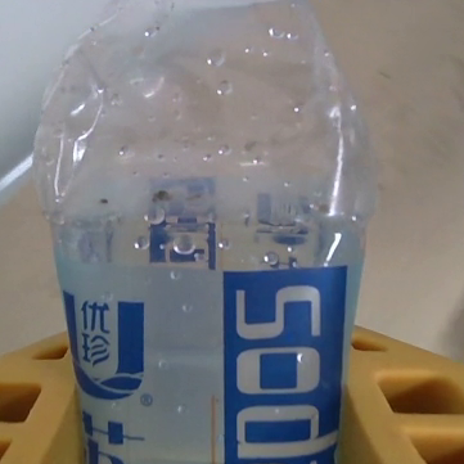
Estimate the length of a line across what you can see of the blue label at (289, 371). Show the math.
Physical size ≈ 1.6 cm
Endpoints: (225, 371), (341, 371)
Apparent size = 341 - 225 = 116 px
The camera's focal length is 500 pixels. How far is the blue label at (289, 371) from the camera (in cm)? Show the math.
Distance from the camera = focal length * physical size / apparent size = 500 * 1.6 / 116 = 6.9 cm
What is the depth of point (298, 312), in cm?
6.4
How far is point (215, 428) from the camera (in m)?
0.064
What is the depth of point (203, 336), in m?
0.065
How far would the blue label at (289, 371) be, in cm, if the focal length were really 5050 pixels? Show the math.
Distance from the camera = focal length * physical size / apparent size = 5050 * 1.6 / 116 = 69.7 cm
